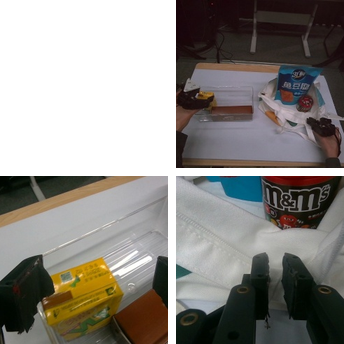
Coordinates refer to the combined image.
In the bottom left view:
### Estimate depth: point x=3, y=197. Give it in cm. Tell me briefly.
The z-distance from the camera to point x=3, y=197 is 155.7 centimetres.

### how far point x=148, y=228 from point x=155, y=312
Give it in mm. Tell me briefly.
Measured in 3D, the distance from point x=148, y=228 to point x=155, y=312 is 205 millimetres.

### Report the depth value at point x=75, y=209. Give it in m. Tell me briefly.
The depth of point x=75, y=209 is 0.367 metres.

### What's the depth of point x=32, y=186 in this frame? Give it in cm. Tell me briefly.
Point x=32, y=186 sits 156.0 centimetres from the camera.

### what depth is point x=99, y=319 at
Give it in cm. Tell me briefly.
The range from the camera to point x=99, y=319 is 15.5 centimetres.

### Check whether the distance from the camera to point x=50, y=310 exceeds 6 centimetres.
Yes.

